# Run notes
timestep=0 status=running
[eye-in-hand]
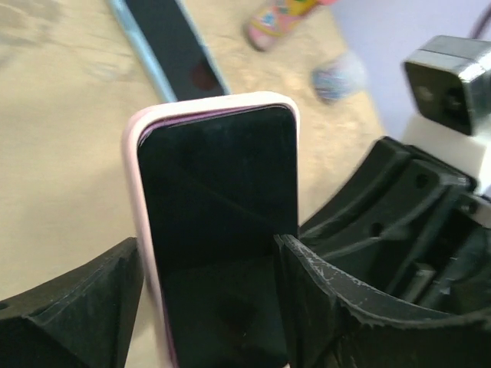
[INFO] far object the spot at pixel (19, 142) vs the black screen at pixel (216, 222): spot at pixel (19, 142)
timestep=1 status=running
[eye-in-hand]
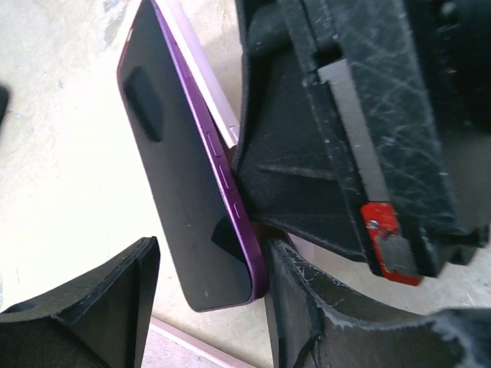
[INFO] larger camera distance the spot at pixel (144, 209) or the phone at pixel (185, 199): spot at pixel (144, 209)
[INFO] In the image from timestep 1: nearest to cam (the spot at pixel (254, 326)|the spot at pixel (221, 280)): spot at pixel (221, 280)
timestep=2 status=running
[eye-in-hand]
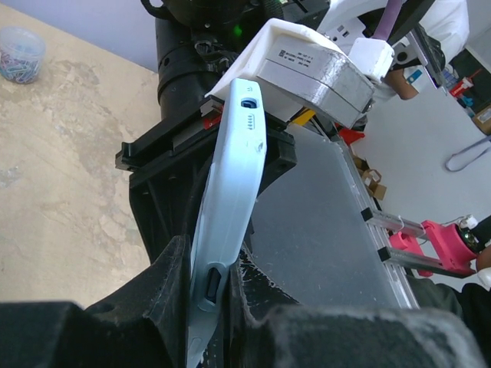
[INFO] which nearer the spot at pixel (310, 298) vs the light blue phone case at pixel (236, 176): light blue phone case at pixel (236, 176)
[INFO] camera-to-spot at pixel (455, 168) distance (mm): 2558
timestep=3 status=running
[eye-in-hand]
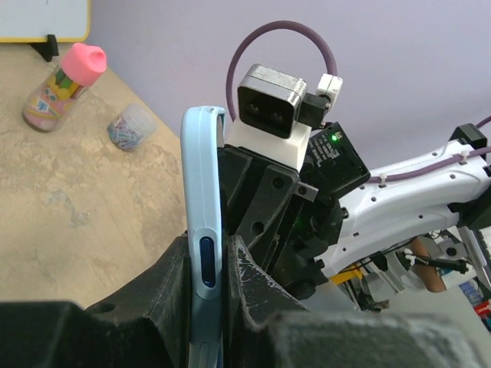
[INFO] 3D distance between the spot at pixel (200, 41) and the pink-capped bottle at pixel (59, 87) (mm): 334
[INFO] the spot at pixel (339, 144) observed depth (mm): 294
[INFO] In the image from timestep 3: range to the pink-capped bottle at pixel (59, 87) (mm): 374
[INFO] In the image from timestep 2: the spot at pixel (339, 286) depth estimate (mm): 644
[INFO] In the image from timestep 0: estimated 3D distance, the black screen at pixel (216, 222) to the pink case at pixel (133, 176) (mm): 38
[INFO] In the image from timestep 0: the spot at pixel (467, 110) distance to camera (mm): 161
